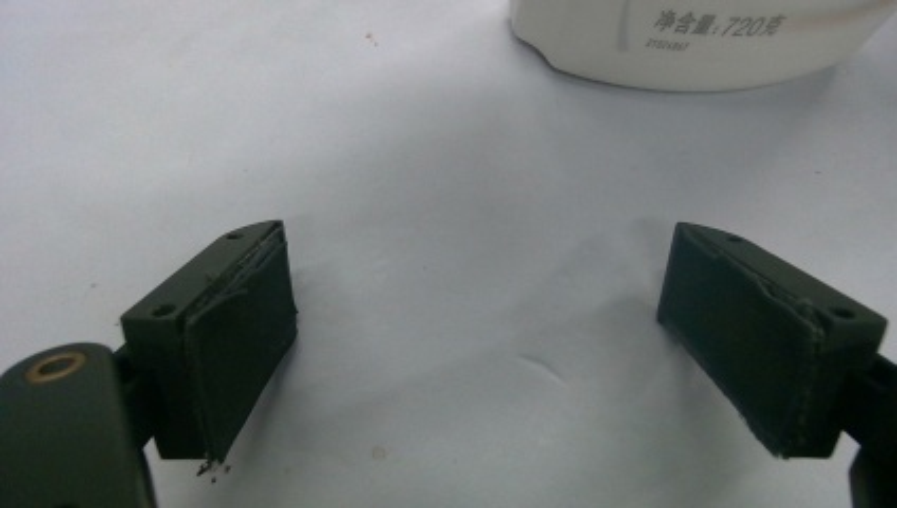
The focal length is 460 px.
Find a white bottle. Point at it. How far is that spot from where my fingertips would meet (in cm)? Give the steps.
Where the fingertips would meet: pixel (489, 262), depth ≈ 11.2 cm
White bottle: pixel (661, 45), depth ≈ 11.3 cm
Forward = object depth − fingertip depth = 11.3 − 11.2 = 0.1 cm
Right of the fingertips ≈ 4.3 cm
Down from the fingertips ≈ -5.4 cm
Distance = √(forward² + right² + down²) = √(0.1² + 4.3² + (-5.4)²) = 6.9 cm
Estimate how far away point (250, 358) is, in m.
0.076
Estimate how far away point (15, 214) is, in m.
0.111
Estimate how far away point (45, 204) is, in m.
0.112
